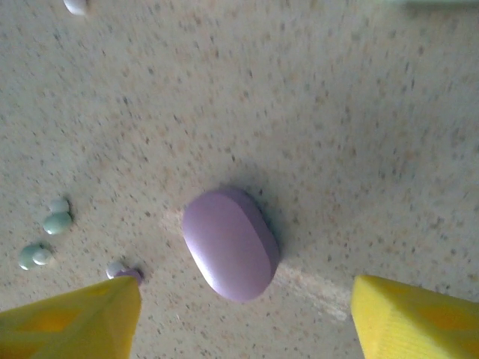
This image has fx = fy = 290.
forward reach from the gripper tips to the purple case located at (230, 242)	4.9 centimeters
